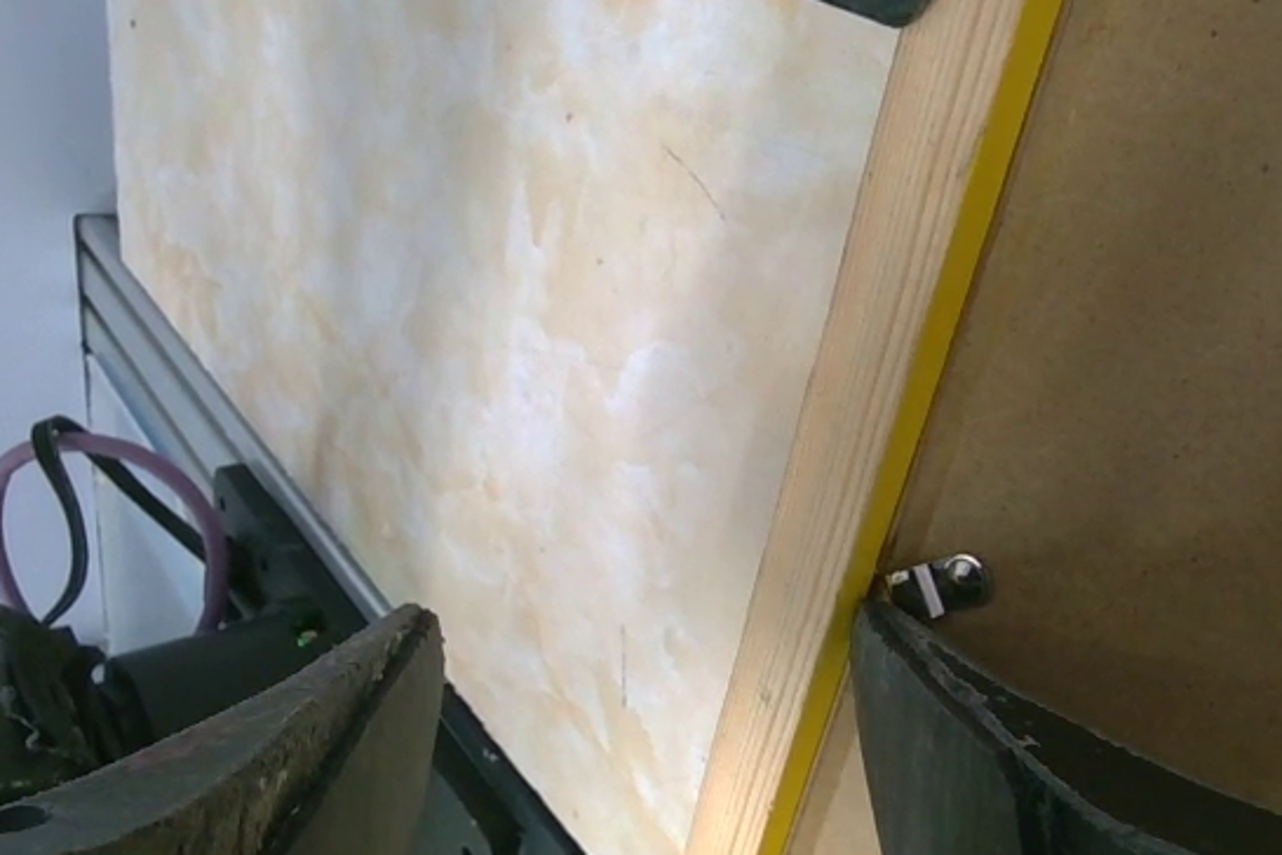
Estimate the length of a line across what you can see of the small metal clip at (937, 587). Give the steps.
True span ~ 1.5 cm
Edge pixels: (892, 601), (989, 573)
Span in the image = sqrt((989 - 892)**2 + (601 - 573)**2) = 101 px
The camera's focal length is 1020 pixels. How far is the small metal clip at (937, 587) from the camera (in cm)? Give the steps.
Depth = focal length * true span / span in the image = 1020 * 1.5 / 101 = 15.1 cm
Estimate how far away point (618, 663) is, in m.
0.22
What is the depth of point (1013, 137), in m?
0.12
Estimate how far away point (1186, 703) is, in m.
0.12
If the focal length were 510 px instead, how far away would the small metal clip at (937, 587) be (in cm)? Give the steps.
Depth = focal length * true span / span in the image = 510 * 1.5 / 101 = 7.6 cm
